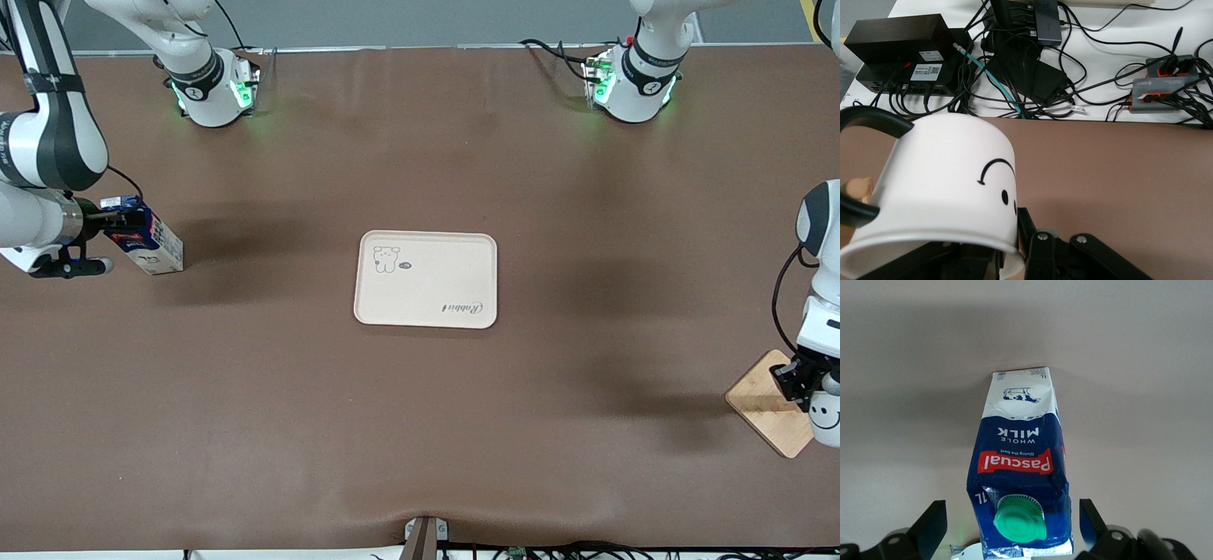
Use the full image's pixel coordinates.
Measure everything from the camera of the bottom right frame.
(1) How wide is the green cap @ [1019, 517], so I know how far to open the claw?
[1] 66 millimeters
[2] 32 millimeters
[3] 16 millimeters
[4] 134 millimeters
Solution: 2
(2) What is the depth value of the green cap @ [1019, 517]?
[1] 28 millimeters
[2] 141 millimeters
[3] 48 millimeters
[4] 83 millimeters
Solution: 2
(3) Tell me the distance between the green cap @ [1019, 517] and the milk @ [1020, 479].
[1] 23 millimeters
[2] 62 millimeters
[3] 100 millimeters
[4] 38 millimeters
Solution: 1
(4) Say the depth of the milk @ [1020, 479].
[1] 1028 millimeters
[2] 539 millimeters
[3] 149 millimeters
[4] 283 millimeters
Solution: 3
